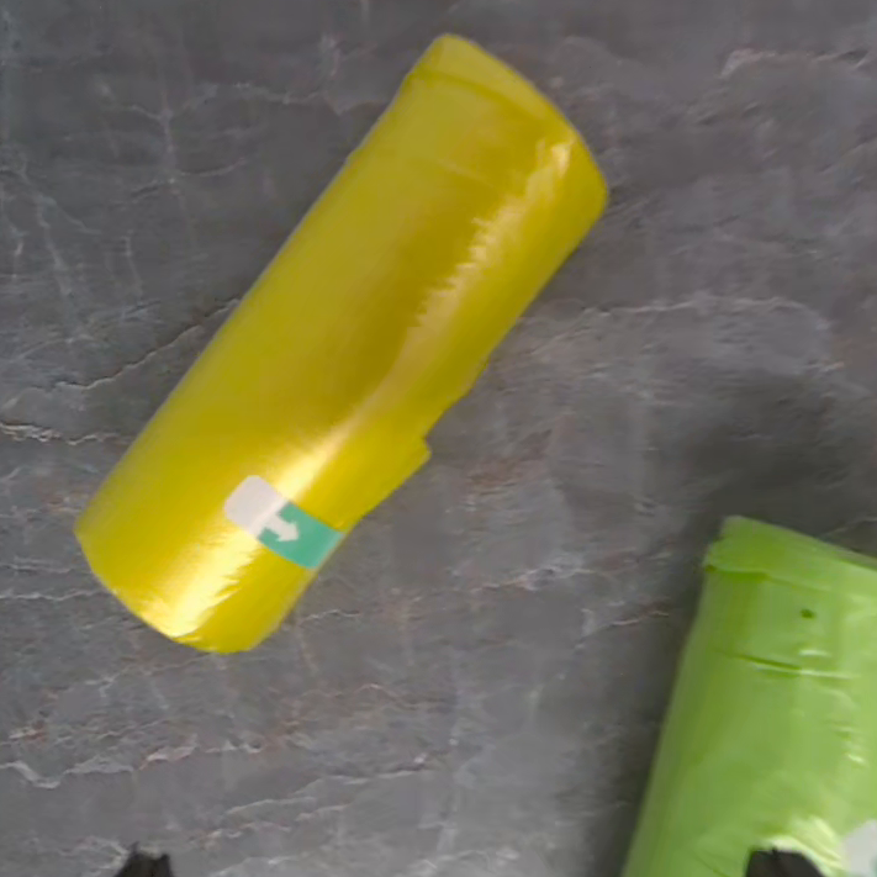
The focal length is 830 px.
Do you know how wide the yellow roll seen at (284, 437) is?
=> 4.6 centimeters.
So how far away from us is the green roll seen at (827, 642) in this picture?
=> 16.3 centimeters.
